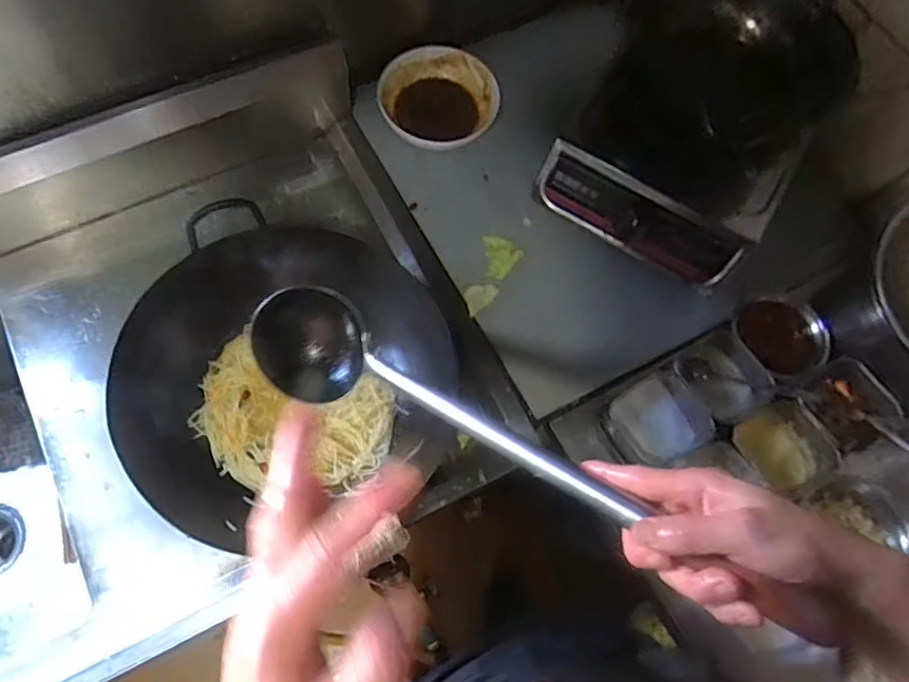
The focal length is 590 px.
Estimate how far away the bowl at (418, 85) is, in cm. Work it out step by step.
Edge pixels: (376, 98), (501, 98)
True span ≈ 19.7 cm
Span in the image = 501 - 376 = 125 px
Depth = focal length · true span / span in the image = 590 · 19.7 / 125 = 93.0 cm
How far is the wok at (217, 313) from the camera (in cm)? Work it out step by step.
Edge pixels: (132, 484), (412, 273)
True span ≈ 42.8 cm
Span in the image = √((412 - 132)² + (484 - 273)²) = 351 px
Depth = focal length · true span / span in the image = 590 · 42.8 / 351 = 71.9 cm
